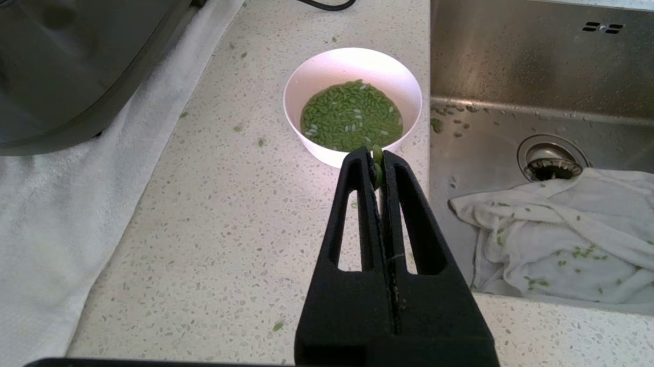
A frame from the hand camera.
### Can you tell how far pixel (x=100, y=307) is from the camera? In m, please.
0.307 m.

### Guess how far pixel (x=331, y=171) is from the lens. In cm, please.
35.9 cm.

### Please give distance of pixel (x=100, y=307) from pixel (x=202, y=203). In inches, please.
4.5 in.

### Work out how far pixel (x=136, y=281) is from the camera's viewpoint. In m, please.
0.316 m.

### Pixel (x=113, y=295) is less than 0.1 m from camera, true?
No.

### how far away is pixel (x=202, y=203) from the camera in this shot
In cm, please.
34.9 cm.

